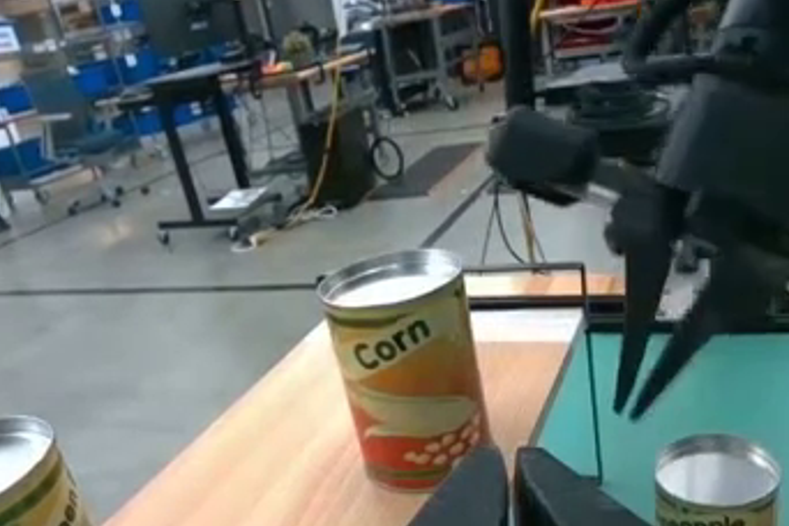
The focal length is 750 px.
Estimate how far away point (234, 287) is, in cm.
359.6
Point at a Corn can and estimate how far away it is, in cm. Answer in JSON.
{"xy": [407, 365], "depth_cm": 33.9}
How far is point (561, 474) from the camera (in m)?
0.094
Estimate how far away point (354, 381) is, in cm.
35.4
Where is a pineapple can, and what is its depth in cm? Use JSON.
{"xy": [716, 504], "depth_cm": 38.6}
